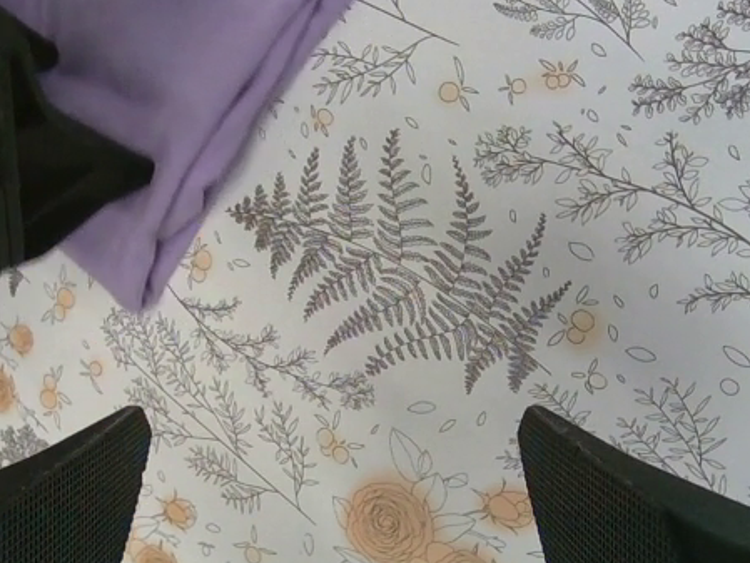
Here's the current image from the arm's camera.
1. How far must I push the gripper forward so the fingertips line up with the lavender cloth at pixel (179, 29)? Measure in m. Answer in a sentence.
The approach-axis offset between the TCP and the lavender cloth is 0.222 m.
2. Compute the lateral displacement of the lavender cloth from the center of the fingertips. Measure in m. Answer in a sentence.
The horizontal offset in the image from the tool tip to the lavender cloth is 0.073 m left.
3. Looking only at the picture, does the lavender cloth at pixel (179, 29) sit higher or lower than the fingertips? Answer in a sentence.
The lavender cloth at pixel (179, 29) is higher in the picture.
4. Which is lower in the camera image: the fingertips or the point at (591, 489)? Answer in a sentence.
The point at (591, 489) is lower in the camera image.
